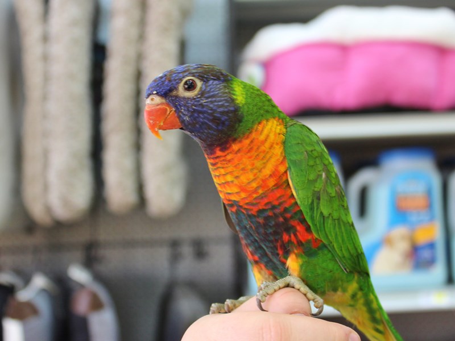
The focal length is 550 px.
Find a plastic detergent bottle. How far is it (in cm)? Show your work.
Location: (401, 220)
Opposite edges: (393, 149), (409, 288)
Size in the image = √((409 - 393)² + (288 - 149)²) = 140 px
Physical size ≈ 26.0 cm
Distance from the camera = focal length · physical size / size in the image = 550 · 26.0 / 140 = 102.1 cm
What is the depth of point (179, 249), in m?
1.24
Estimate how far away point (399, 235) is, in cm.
101.9
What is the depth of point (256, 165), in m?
0.52
